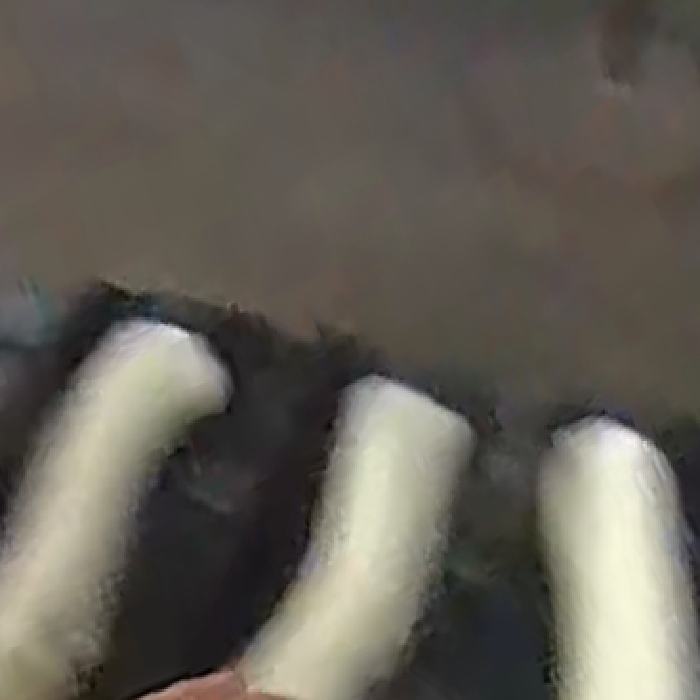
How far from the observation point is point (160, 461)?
2.230 ft

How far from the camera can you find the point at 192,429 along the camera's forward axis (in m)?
0.686

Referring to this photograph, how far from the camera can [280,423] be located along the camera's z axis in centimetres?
70.3

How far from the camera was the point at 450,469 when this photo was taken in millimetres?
714

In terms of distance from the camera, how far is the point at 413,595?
67.5cm

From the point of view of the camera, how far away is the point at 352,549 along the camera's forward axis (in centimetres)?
65.3

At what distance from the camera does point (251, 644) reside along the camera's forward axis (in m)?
0.626

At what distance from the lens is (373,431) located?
687 mm

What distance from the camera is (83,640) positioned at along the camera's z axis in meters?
0.623

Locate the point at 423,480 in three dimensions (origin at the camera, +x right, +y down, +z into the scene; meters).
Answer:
(0.031, 0.055, 0.698)
